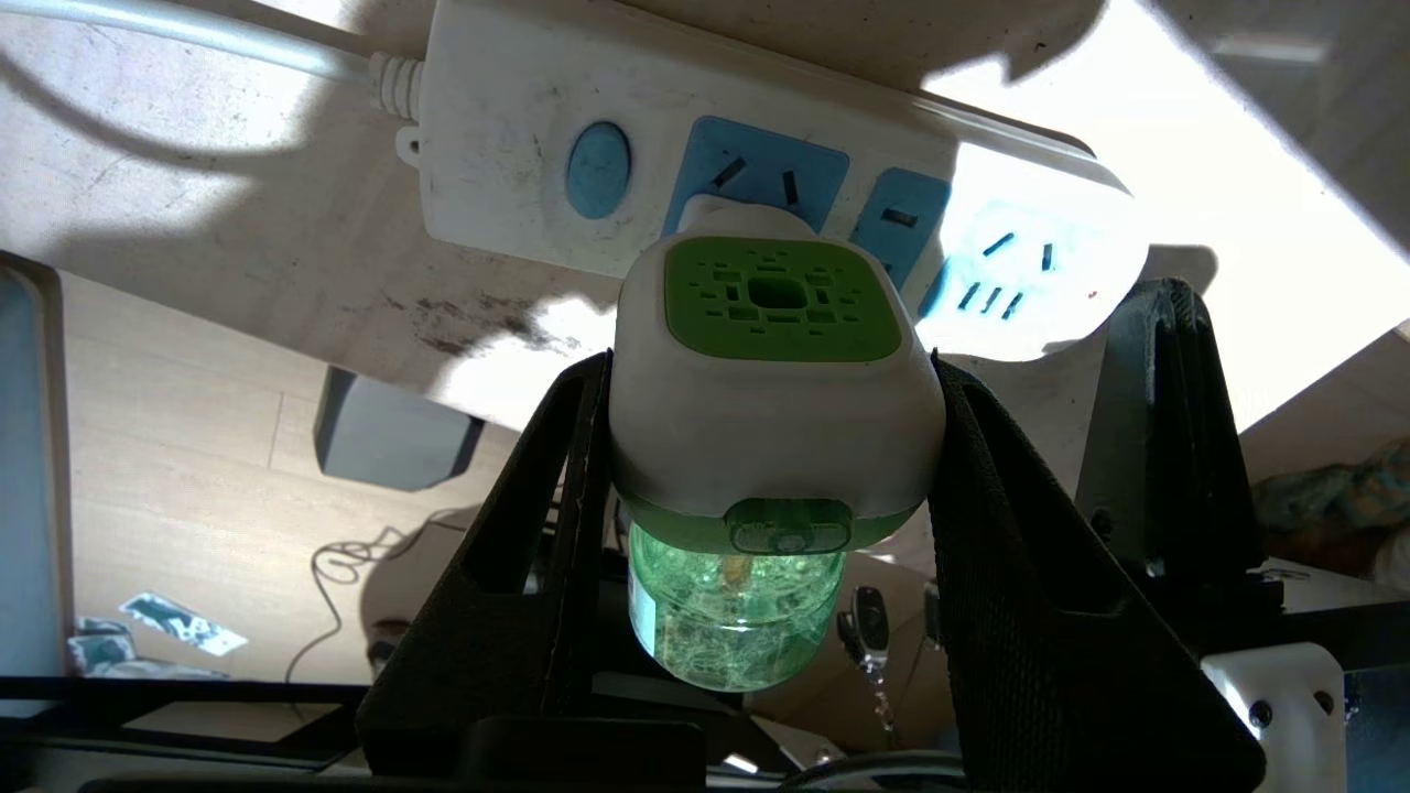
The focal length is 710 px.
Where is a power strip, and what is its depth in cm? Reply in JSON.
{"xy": [604, 113], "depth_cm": 15.5}
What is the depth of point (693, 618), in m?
0.128
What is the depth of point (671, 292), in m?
0.110
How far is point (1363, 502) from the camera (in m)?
1.254
